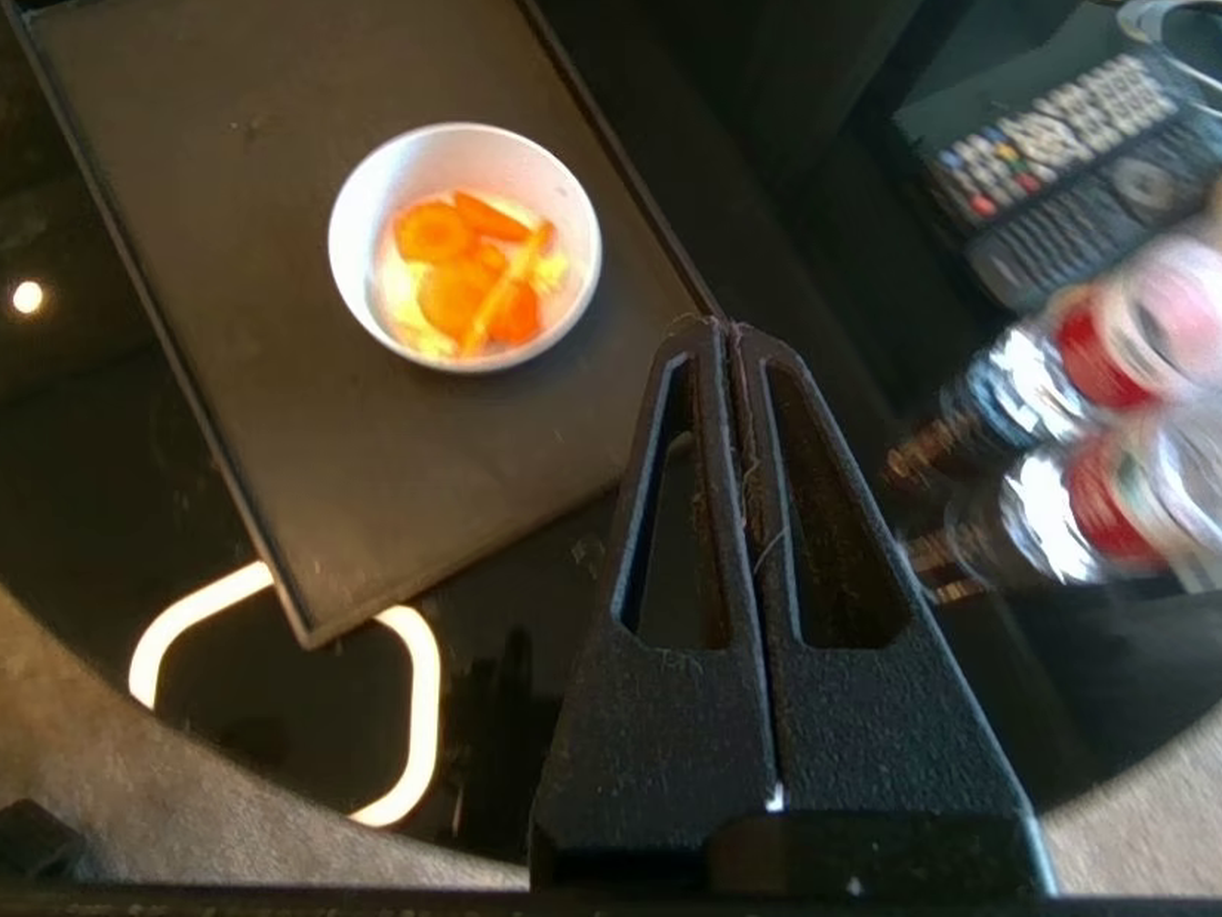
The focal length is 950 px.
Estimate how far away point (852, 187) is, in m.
0.544
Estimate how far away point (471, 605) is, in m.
0.435
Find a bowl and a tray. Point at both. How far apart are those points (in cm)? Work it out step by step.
Bowl: at (440, 159), depth ≈ 46.7 cm
Tray: at (242, 52), depth ≈ 49.8 cm
Gap across the image ≈ 13.0 cm
Depth gap = 49.8 − 46.7 = 3.1 cm
Distance = √(gap across the image² + depth gap²) = √(13.0² + 3.1²) = 13.4 cm
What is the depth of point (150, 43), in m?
0.491
